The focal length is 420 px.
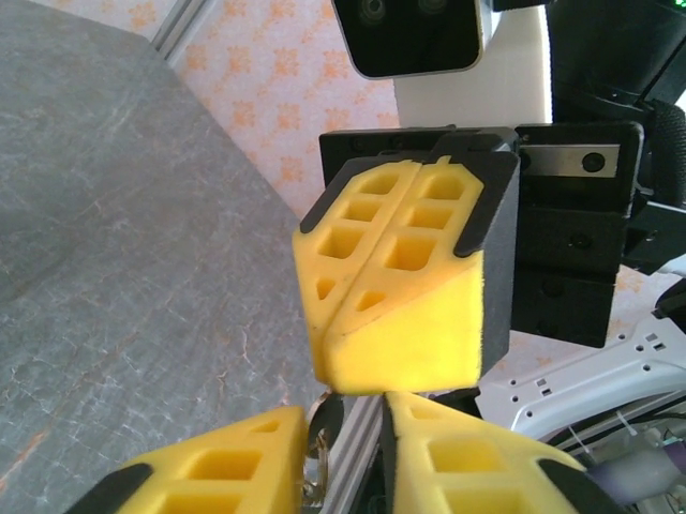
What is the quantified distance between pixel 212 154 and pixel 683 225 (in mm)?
622

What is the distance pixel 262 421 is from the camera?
0.265ft

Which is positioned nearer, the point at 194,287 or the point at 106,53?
the point at 194,287

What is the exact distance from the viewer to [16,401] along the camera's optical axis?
27.7 centimetres

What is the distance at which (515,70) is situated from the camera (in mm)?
128

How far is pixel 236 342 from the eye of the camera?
45.7cm

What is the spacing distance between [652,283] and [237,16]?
2.696ft

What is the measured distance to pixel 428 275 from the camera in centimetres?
8.7

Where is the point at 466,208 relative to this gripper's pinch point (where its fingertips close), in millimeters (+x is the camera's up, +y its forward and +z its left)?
(46, 5, -29)

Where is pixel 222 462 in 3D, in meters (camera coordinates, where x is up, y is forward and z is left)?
(-0.036, 0.073, 0.020)

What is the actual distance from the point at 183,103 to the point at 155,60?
0.11 metres

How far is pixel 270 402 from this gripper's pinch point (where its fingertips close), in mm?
371

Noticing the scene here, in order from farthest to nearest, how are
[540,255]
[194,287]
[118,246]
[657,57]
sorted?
[194,287], [118,246], [657,57], [540,255]

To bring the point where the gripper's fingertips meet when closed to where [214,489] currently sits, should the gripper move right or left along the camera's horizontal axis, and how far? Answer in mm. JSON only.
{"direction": "left", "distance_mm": 19}

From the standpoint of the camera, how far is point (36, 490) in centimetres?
25.6

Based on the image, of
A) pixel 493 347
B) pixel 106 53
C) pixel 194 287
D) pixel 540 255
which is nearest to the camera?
pixel 493 347

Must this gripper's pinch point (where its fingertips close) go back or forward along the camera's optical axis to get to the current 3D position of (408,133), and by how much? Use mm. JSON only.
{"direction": "forward", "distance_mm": 44}

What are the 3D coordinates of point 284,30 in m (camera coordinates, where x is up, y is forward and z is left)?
(0.397, 0.731, 0.093)

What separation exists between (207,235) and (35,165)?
192mm

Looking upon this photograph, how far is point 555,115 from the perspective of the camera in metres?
0.18

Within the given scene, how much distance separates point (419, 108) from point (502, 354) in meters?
0.09

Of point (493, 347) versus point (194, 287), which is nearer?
point (493, 347)

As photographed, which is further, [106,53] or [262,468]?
[106,53]

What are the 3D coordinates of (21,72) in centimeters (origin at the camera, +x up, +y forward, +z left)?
(21.1, 47.4, 35.9)

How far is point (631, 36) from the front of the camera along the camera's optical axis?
0.16m

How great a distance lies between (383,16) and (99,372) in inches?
13.02

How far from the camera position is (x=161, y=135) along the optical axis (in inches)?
23.75
